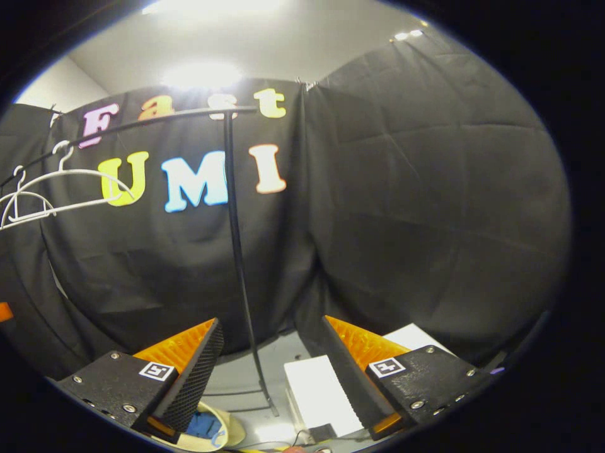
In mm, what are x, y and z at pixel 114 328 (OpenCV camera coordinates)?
(-1012, 656, 594)

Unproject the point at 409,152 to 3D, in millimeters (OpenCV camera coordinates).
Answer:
(394, -295, 601)

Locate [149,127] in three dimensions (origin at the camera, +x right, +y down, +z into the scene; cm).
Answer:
(-81.0, -64.6, 73.7)

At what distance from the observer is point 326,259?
3.367 feet

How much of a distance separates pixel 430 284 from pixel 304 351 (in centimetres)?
92.5

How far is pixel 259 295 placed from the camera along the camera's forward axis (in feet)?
3.38

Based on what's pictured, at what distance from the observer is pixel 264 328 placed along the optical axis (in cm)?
109.2

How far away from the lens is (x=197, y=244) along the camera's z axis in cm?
84.8

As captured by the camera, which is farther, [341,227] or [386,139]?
[341,227]

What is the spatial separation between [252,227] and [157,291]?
61.6cm

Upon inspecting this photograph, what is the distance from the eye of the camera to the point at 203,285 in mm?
852

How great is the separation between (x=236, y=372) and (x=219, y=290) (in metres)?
0.62

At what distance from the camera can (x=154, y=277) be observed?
29.24 inches

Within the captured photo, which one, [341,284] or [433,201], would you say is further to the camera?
[341,284]

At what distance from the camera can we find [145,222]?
0.74 meters

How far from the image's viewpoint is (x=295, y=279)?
112.8 cm

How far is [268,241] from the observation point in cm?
100.0

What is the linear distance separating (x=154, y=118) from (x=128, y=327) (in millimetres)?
1158

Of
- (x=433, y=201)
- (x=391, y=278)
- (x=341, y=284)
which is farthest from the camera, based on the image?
(x=341, y=284)

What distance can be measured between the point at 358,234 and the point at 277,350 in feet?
3.13

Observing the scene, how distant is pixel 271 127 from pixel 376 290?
3.531 feet

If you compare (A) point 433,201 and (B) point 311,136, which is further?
(B) point 311,136

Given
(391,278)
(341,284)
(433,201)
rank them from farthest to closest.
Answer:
(341,284)
(391,278)
(433,201)
